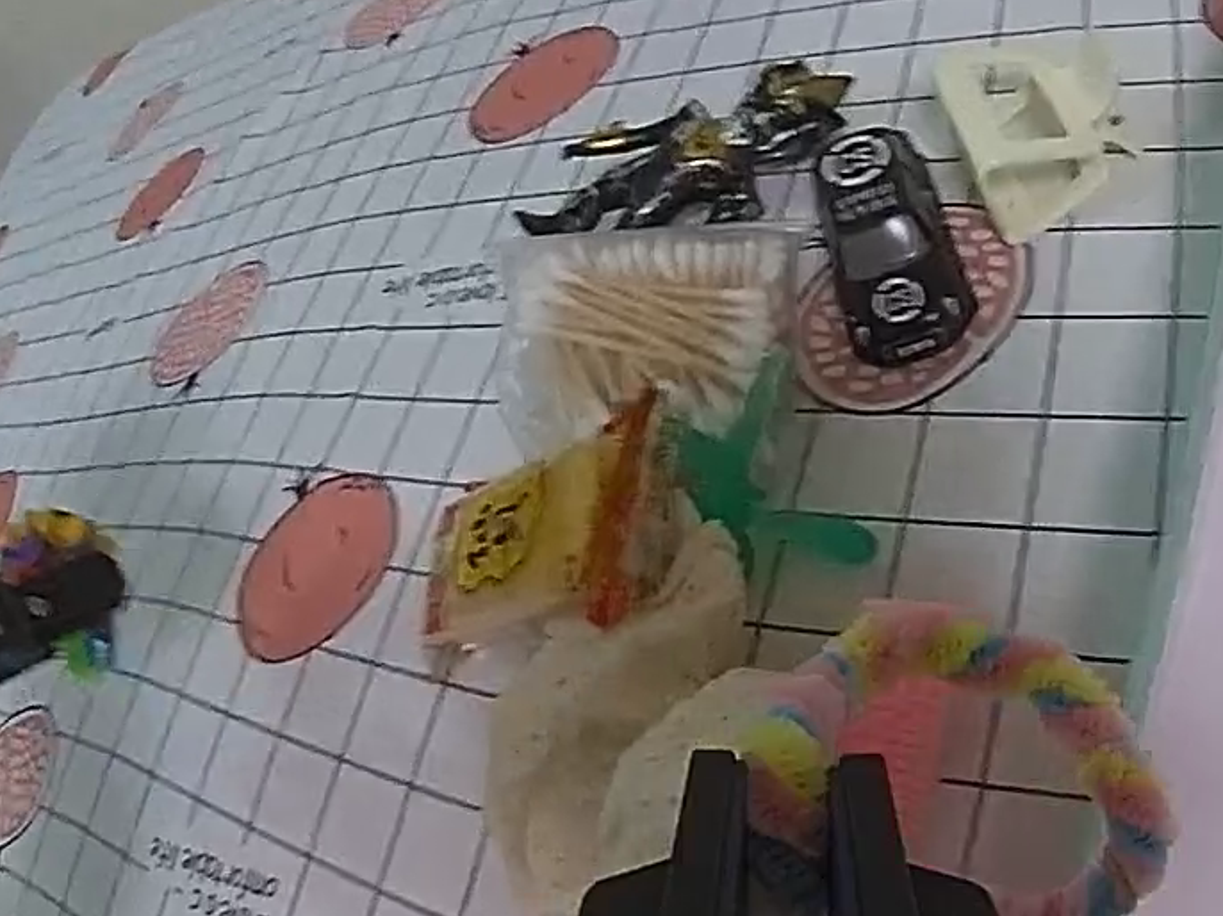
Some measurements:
Let me know whether the black toy car exceeds 2 in in width. Yes or no? -> No.
Which is farther from the spot the photo was taken from, the dark figurine or the yellow snack packet? -> The dark figurine.
Estimate how far the yellow snack packet at (541,551) lies from the dark figurine at (665,177) in the physical scene. -> Straight line: 5.4 in.
